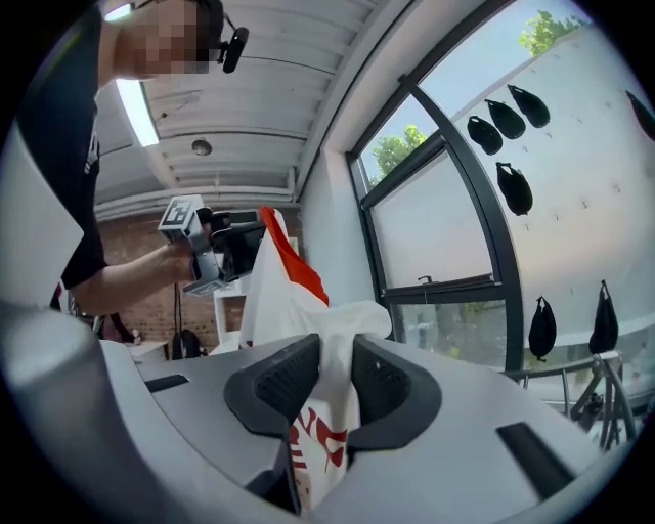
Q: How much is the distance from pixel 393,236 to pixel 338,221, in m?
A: 0.460 m
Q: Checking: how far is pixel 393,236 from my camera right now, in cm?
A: 112.6 cm
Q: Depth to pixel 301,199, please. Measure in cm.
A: 227.5 cm
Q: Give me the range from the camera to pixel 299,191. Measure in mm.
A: 2185 mm
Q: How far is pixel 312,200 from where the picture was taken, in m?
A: 1.789 m
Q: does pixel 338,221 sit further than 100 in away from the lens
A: No
